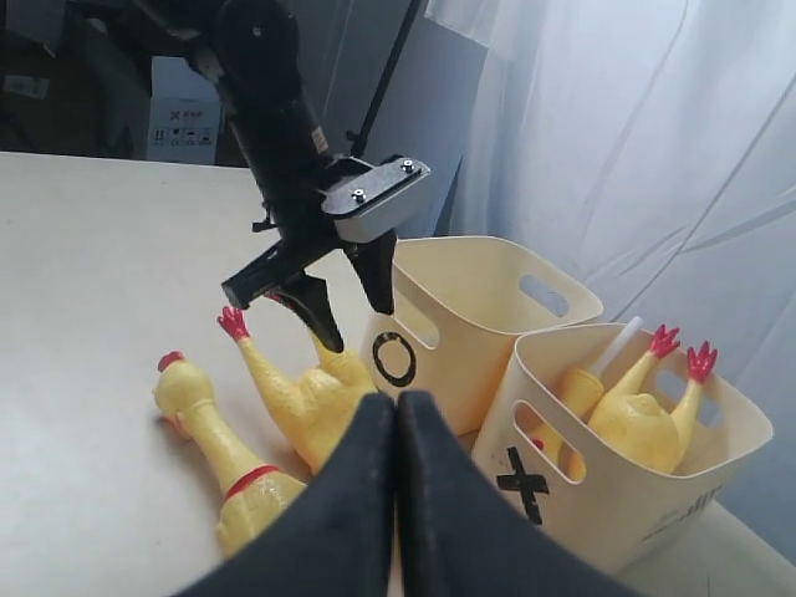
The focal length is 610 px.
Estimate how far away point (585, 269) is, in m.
0.977
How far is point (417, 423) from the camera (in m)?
0.101
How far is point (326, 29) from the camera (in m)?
1.864
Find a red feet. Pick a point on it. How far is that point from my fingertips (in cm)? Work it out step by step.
Where the fingertips would meet: pixel (393, 435), depth ≈ 12.0 cm
Red feet: pixel (700, 361), depth ≈ 63.7 cm
Ahead = object depth − fingertip depth = 63.7 − 12.0 = 51.7 cm
Right of the fingertips ≈ 31.5 cm
Down from the fingertips ≈ 6.0 cm
Straight-line distance = √(ahead² + right² + down²) = √(51.7² + 31.5² + 6.0²) = 60.8 cm
